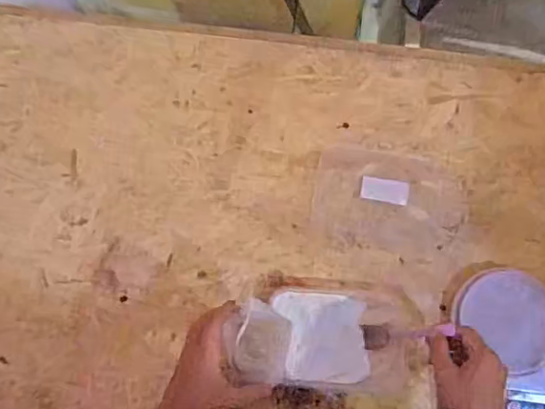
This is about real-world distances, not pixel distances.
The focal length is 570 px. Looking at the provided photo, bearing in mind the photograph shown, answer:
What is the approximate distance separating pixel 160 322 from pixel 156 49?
1.299 feet

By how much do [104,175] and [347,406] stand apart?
448 mm

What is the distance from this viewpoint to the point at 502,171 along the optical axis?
785 mm

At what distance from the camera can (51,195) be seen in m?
0.80

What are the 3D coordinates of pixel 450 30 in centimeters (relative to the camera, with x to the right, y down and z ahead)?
(54.5, -53.2, 172.9)

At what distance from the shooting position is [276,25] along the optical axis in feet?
4.68

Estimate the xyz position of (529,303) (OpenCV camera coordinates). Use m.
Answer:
(0.323, 0.125, 0.702)

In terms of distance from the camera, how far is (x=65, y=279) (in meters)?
0.77

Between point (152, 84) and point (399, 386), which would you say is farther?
point (152, 84)

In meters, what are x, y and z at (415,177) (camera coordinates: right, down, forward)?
(0.200, -0.037, 0.787)

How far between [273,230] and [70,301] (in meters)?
0.28

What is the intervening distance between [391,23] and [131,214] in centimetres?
116.6

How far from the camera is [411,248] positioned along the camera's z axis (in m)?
0.77

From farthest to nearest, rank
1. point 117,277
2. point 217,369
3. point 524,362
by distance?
point 117,277
point 524,362
point 217,369

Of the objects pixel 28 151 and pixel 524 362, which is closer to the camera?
pixel 524 362

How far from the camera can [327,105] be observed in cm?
81.8

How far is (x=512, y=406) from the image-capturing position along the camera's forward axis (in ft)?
2.28

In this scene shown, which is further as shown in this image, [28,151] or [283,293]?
[28,151]

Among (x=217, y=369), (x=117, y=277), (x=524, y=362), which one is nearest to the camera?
(x=217, y=369)

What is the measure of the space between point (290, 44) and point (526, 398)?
0.58 m

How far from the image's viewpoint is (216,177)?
80.3 cm

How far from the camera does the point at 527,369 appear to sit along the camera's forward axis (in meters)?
0.69

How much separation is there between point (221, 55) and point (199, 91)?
0.06 m
